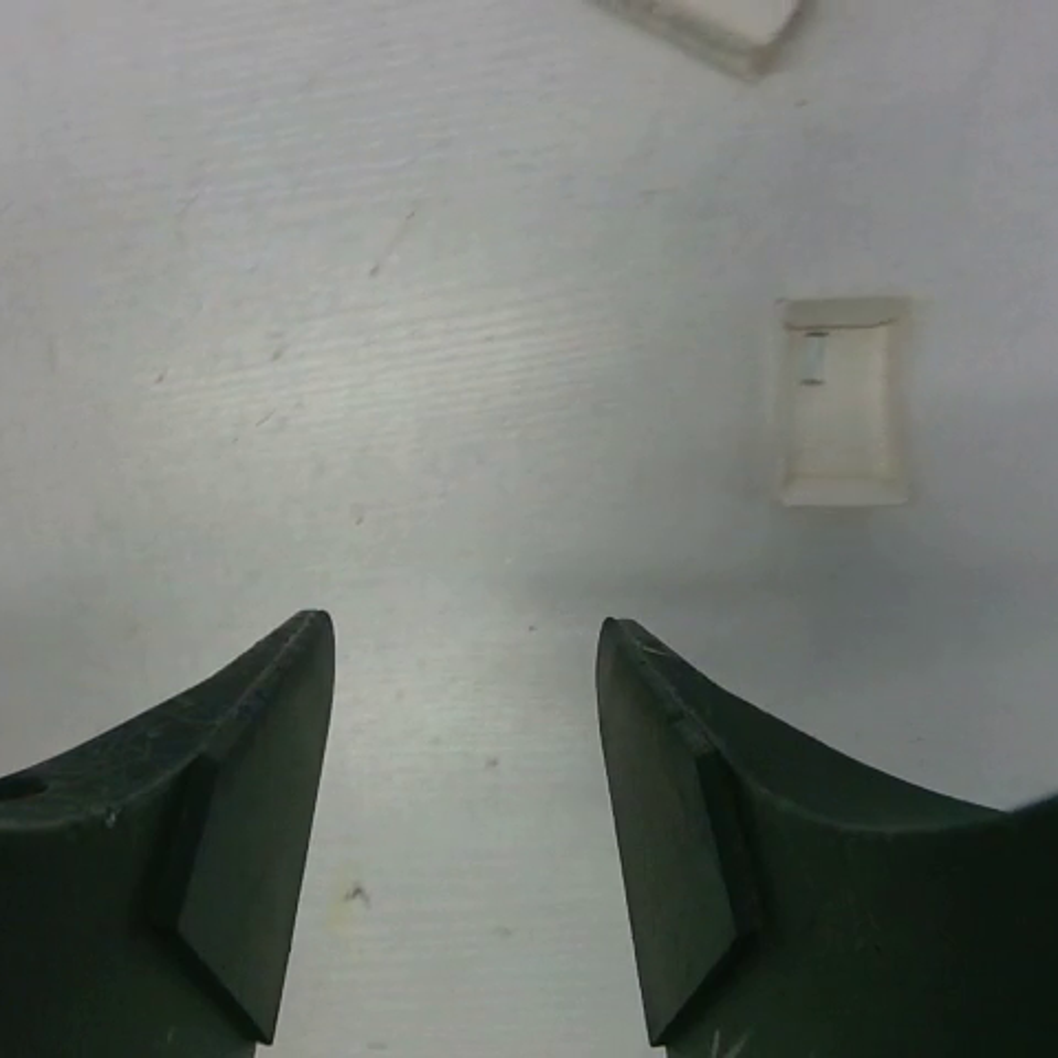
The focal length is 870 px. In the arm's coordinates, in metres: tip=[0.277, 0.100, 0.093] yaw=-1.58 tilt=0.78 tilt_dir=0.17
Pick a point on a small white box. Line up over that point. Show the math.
Small white box: pixel (840, 369)
Spot straight below the gripper: (525, 560)
Error right in the image: about 0.081 m
Error up in the image: about 0.053 m
Image right, in the arm's axes = (cos(yaw), sin(yaw)) = (cos(-1.58), sin(-1.58)) = (-0.009, -1.000)
Image up, in the arm's axes = (-sin(yaw), cos(yaw)) = (1.000, -0.009)
Move = error right * image right + error up * image up = 0.081 * (-0.009, -1.000) + 0.053 * (1.000, -0.009) = (0.052, -0.081) m
Target = tip + move = (0.277, 0.100) + (0.052, -0.081) = (0.329, 0.019) m
Length of the move = sqrt(0.052^2 + (-0.081)^2) = 0.096 m
Already lined up (within 0.02 m)? 0.096 >= 0.02, so no
